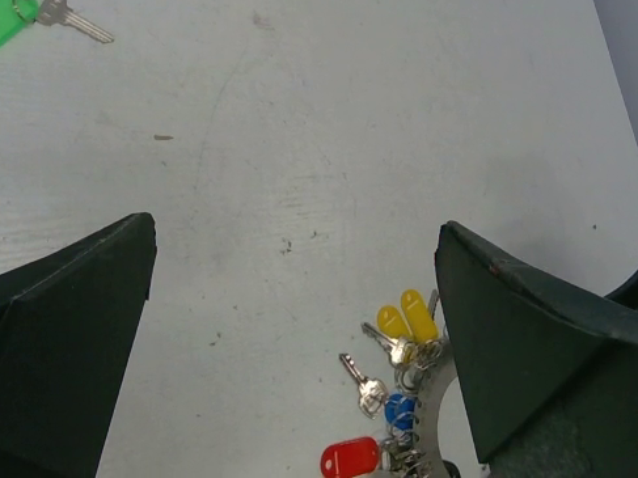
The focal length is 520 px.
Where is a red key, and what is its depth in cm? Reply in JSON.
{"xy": [346, 459], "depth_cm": 34.3}
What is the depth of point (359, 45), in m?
0.458
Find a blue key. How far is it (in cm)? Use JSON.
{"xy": [398, 406], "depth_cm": 37.5}
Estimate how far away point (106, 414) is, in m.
0.118
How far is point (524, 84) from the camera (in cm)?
60.5
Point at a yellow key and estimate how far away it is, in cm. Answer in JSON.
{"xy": [422, 324], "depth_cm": 41.1}
